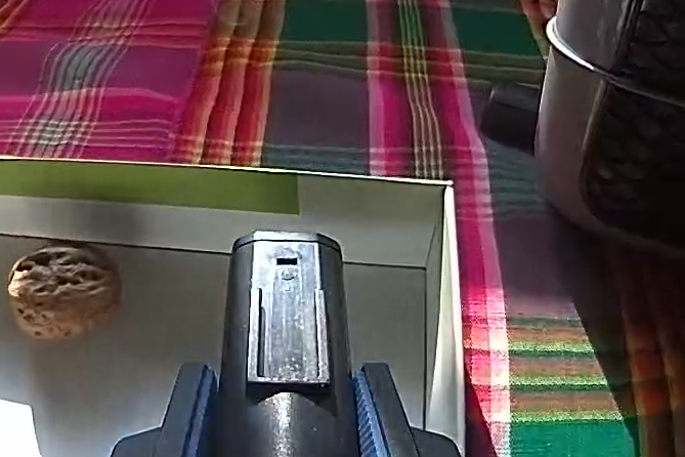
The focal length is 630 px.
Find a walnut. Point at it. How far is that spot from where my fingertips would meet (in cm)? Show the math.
Where the fingertips would meet: at (282, 398), depth: about 12.9 cm
Walnut: at (62, 288), depth: about 15.1 cm
Ahead = object depth - fingertip depth = 15.1 - 12.9 = 2.2 cm
Right of the fingertips: about -5.4 cm
Down from the fingertips: about -2.0 cm
Distance = sqrt(ahead^2 + right^2 + down^2) = sqrt(2.2^2 + (-5.4)^2 + (-2.0)^2) = 6.2 cm
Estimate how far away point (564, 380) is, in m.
0.153
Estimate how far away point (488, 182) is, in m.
0.197
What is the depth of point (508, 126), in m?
0.211
